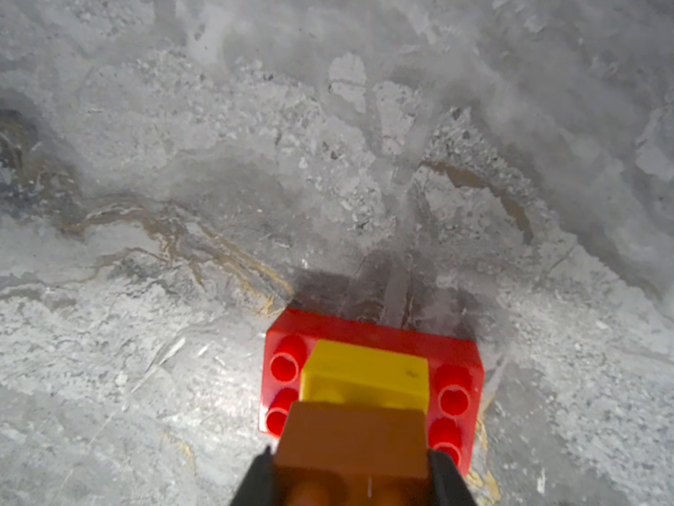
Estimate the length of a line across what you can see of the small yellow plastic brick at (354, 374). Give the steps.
Physical size ≈ 3.1 cm
Endpoints: (301, 369), (429, 381)
Size in pixels = √((429 - 301)² + (381 - 369)²) = 129 px
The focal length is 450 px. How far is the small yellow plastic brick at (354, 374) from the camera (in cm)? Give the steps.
Depth = focal length × physical size / size in pixels = 450 × 3.1 / 129 = 10.8 cm
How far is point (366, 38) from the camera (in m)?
0.133
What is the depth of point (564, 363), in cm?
13.9
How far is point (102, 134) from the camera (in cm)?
14.8
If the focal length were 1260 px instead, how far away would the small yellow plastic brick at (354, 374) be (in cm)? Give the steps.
Depth = focal length × physical size / size in pixels = 1260 × 3.1 / 129 = 30.3 cm
